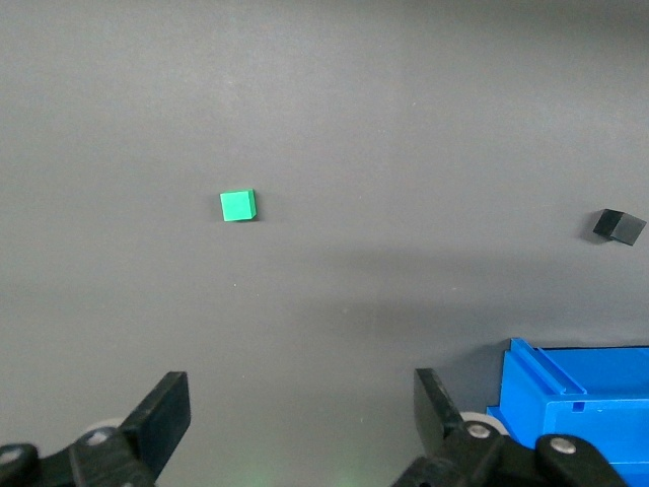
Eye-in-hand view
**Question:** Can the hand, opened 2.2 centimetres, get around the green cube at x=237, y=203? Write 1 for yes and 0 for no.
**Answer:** 0

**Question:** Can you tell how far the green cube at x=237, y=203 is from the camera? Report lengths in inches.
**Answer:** It's about 19.4 inches away.

